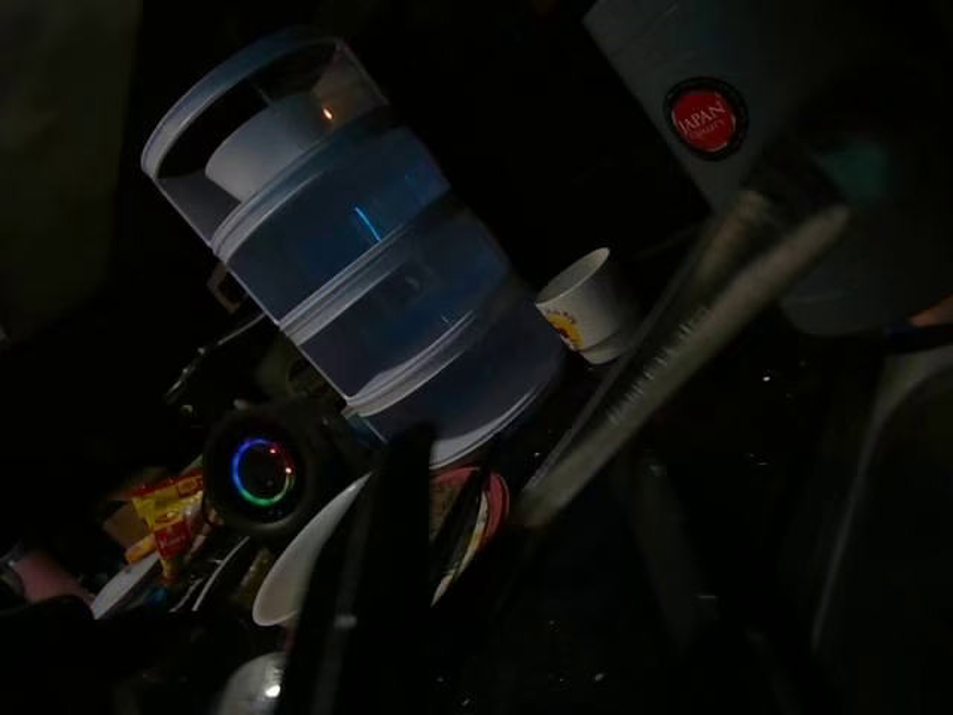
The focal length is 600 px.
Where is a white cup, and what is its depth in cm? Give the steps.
Pixel: (587, 301)
Endpoints: (561, 335), (626, 286)
Size in pixels = sqrt((626 - 561)^2 + (335 - 286)^2) = 81 px
Actual size ≈ 7.6 cm
Depth = focal length * actual size / size in pixels = 600 * 7.6 / 81 = 56.3 cm
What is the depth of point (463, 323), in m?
0.571
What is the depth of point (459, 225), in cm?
60.4
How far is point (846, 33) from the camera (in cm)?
28.7
